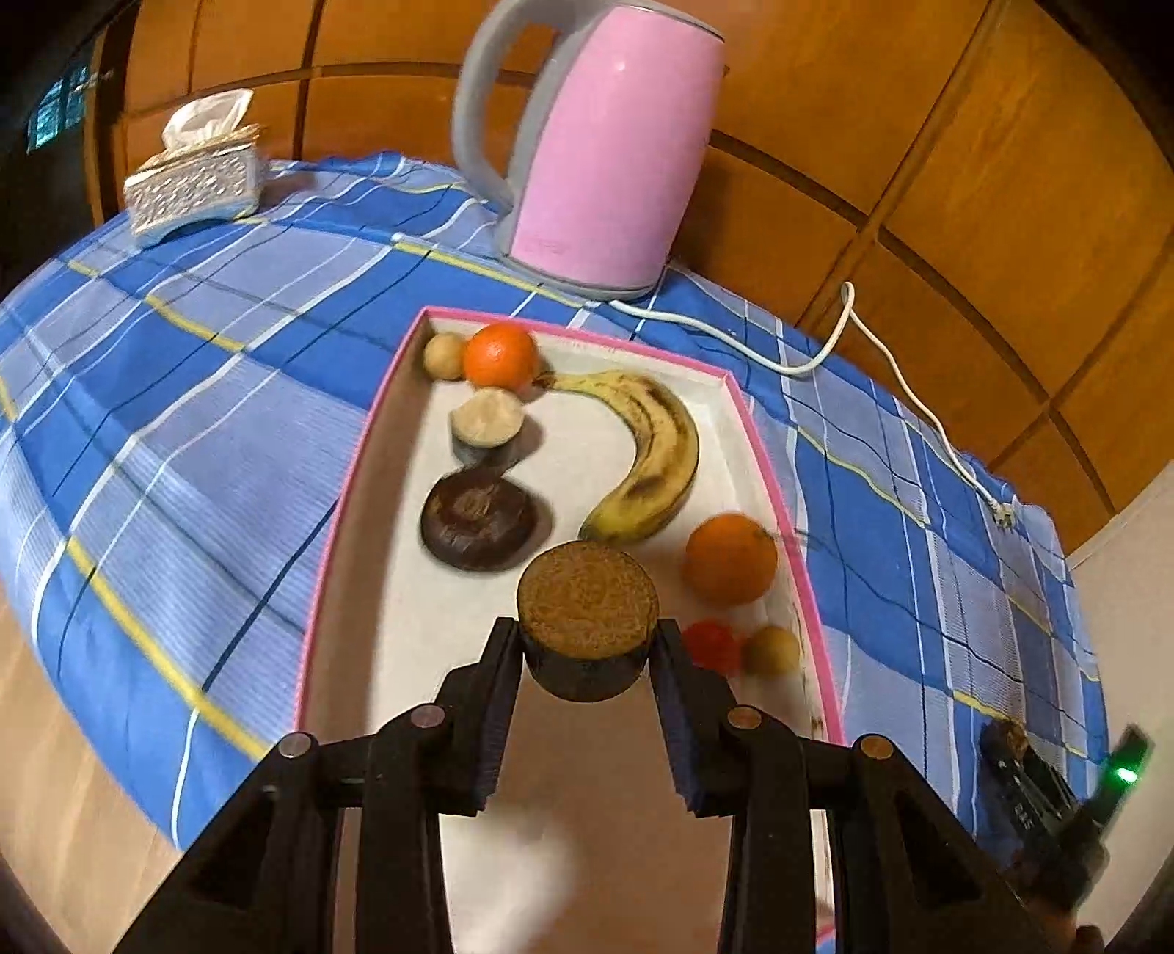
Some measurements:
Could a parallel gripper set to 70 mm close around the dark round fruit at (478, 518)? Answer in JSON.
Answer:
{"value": true}
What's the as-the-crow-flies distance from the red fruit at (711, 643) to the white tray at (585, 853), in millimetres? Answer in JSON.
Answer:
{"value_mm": 89}
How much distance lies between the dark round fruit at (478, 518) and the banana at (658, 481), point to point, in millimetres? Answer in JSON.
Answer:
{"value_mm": 78}
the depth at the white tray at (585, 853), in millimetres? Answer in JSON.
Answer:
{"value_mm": 120}
